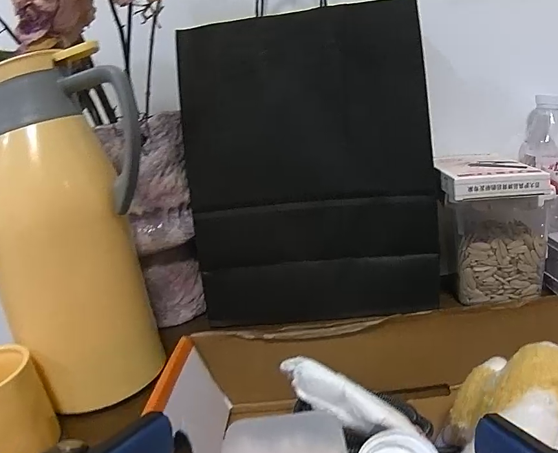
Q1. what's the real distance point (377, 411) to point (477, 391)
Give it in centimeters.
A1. 7.4

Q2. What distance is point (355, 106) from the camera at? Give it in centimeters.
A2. 46.0

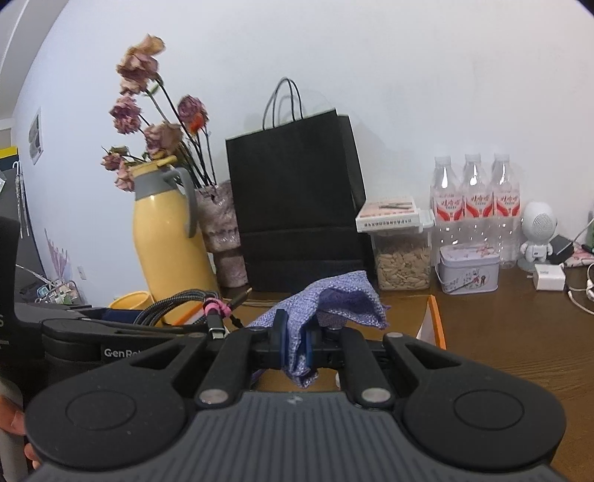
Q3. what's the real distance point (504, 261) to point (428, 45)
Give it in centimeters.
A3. 46.2

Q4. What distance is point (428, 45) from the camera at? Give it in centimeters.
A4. 39.7

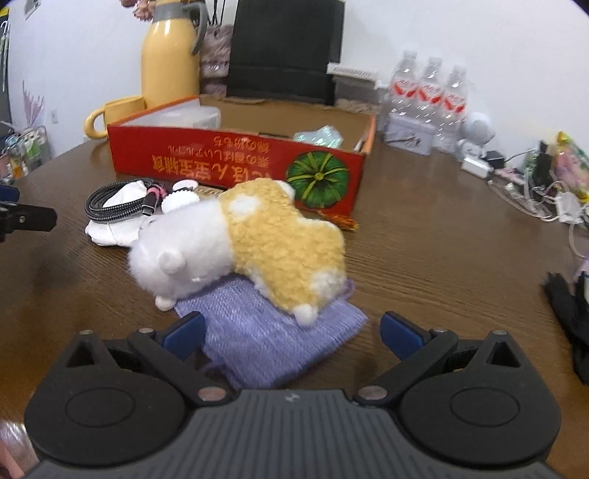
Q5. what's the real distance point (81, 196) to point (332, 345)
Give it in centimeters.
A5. 34.1

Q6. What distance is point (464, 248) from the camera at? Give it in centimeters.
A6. 25.7

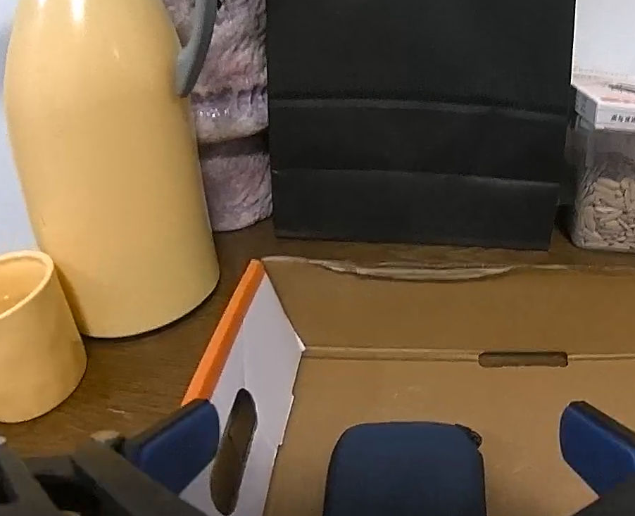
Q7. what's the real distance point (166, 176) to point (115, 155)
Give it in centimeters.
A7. 4.2

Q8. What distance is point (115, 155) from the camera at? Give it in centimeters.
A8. 31.7

